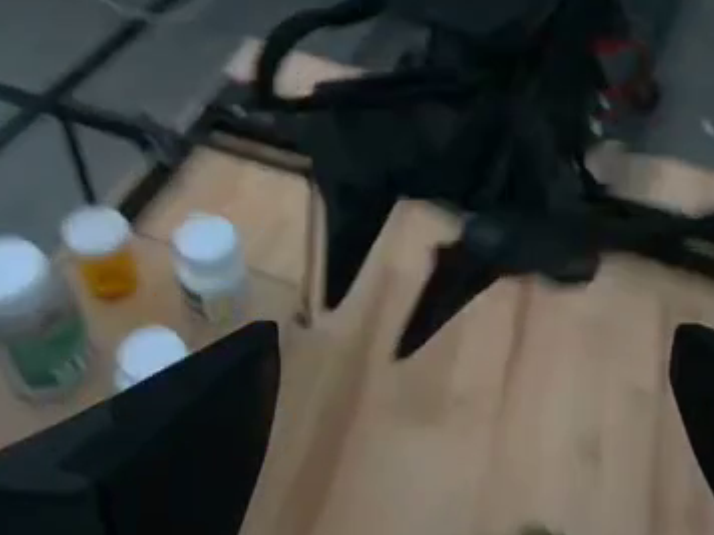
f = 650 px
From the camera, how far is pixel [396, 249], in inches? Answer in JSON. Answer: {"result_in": 26.5}
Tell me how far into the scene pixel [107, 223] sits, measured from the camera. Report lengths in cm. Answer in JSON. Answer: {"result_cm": 52.0}
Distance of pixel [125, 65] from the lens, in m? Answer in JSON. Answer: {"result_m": 2.230}
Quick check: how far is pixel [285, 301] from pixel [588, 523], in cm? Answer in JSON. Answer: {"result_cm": 30.6}
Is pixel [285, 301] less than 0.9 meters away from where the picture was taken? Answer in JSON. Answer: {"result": true}
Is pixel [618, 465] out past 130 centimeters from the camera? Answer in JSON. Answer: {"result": false}
